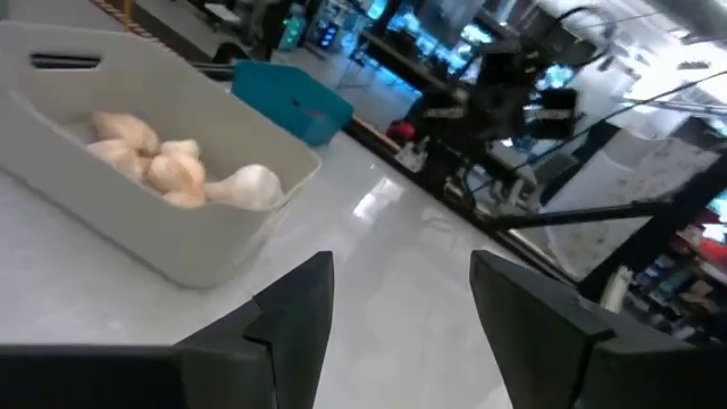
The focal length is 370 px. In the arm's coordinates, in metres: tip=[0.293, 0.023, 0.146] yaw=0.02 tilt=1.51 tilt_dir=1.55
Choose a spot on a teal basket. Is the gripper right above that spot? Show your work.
Teal basket: at (278, 98)
Going straight down, the gripper lands: below the image
Offset right in the image ≈ -0.103 m
Offset up in the image ≈ 0.382 m
Image right, in the arm's axes = (cos(yaw), sin(yaw)) = (cos(0.02), sin(0.02)) = (1.000, 0.020)
Image up, in the arm's axes = (-sin(yaw), cos(yaw)) = (-0.020, 1.000)
Move = offset right × image right + offset up × image up = -0.103 × (1.000, 0.020) + 0.382 × (-0.020, 1.000) = (-0.111, 0.380) m
Target = tip + move = (0.293, 0.023) + (-0.111, 0.380) = (0.182, 0.403) m
Distance to move = √((-0.111)² + 0.380²) = 0.396 m
Lined up (within 0.02 m)? 0.396 ≥ 0.02, so no
